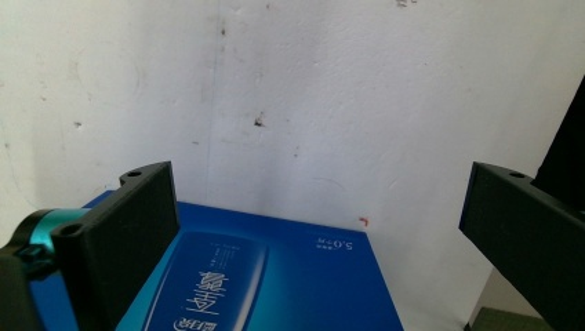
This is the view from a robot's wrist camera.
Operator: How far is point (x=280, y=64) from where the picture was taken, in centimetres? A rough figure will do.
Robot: 24
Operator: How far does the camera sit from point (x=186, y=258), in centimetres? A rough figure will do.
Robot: 21
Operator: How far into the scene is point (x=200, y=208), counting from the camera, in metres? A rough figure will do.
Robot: 0.27
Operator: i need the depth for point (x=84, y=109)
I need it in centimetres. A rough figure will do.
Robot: 25
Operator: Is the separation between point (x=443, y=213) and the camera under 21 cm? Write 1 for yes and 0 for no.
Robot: 0
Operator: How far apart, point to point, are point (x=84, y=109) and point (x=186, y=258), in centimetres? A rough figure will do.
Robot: 16
